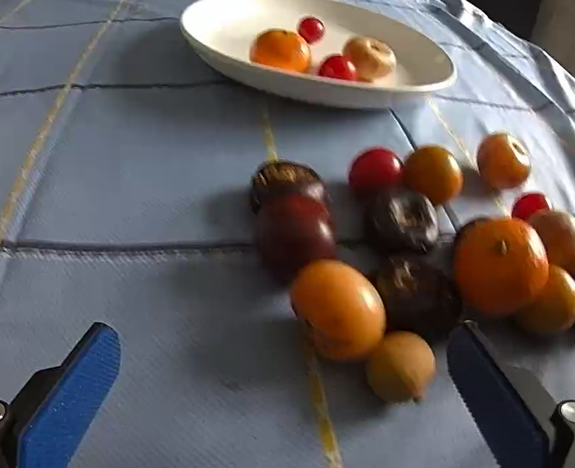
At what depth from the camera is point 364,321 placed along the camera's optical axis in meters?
0.145

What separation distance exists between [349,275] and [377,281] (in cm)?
2.9

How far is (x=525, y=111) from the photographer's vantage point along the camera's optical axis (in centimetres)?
38.8

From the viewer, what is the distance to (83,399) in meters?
0.085

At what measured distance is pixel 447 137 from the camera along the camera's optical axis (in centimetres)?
30.5

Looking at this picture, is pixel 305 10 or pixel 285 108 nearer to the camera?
pixel 285 108

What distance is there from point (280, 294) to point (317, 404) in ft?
0.180

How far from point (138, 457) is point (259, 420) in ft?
0.156

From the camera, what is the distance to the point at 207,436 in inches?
5.26

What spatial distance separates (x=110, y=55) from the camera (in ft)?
1.066

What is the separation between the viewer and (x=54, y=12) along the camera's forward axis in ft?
1.311

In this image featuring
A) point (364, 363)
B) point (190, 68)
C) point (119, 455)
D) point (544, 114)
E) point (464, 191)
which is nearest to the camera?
point (119, 455)

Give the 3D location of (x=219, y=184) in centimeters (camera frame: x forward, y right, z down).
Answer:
(22.9, -3.9, -2.8)

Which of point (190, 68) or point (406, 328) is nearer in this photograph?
point (406, 328)

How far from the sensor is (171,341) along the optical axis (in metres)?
0.160

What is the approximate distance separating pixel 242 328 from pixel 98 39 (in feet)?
1.129

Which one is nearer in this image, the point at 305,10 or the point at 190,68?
the point at 190,68

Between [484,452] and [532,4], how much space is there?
1.851 m

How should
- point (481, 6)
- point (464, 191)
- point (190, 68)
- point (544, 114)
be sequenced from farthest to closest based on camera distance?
point (481, 6) → point (544, 114) → point (190, 68) → point (464, 191)

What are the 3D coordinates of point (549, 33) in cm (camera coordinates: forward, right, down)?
(134.6, 116.5, -86.7)

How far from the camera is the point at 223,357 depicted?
0.159 metres

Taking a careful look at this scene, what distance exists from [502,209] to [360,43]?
0.581ft

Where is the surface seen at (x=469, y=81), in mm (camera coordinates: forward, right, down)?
(406, 209, -172)
